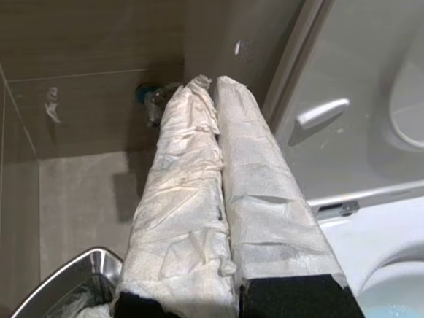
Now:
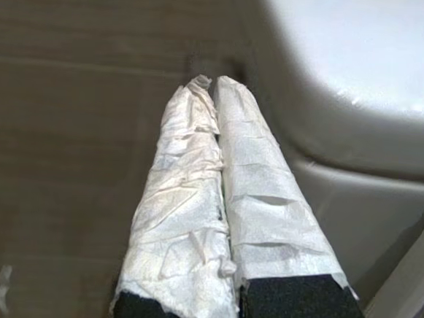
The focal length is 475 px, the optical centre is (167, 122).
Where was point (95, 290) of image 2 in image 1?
[124, 97]
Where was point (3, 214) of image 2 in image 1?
[44, 44]
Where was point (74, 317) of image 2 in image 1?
[110, 122]
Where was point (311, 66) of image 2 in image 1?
out of view
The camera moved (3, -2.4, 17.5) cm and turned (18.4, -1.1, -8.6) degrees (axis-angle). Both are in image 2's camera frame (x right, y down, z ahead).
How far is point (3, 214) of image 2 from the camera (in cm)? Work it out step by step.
Same point in image 1: (44, 44)
Lens distortion: small
With the camera's turn undone = (44, 44) rotated by (-18.4, 1.1, 8.6) degrees = (56, 181)
Disparity in x = 56 − 3 = 53 px
Pixels from centre = 56 − 167 = -111 px
Depth = (focal length × move right − pixels from centre × move ahead) ÷ disparity = (475 × 3 − (-111) × 17.5) ÷ 53 = (1425 − (-1942.5)) ÷ 53 = 3367.5 ÷ 53 = 63.5 cm
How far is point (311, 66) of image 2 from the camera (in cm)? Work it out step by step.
Same point in image 1: out of view, so can't triangulate
Estimated depth ≈ 19.4 cm
